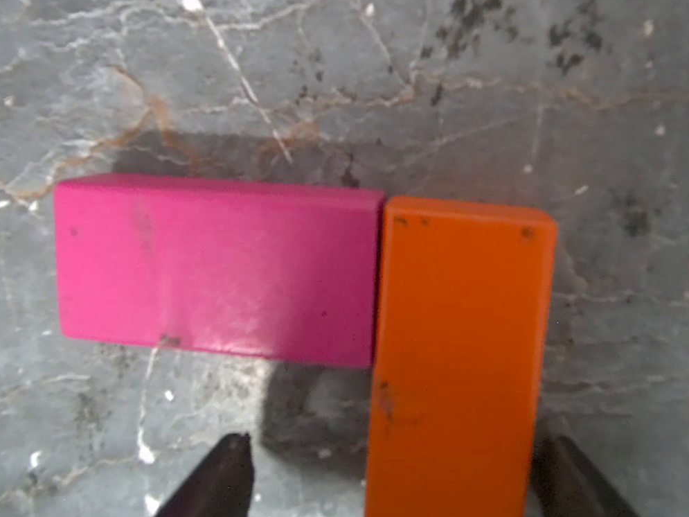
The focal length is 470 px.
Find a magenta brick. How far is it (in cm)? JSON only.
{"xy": [194, 265], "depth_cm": 8.4}
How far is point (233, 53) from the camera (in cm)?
9.3
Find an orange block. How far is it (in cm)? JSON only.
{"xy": [466, 256], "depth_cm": 7.8}
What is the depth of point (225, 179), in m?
0.097
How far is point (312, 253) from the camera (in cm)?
8.1
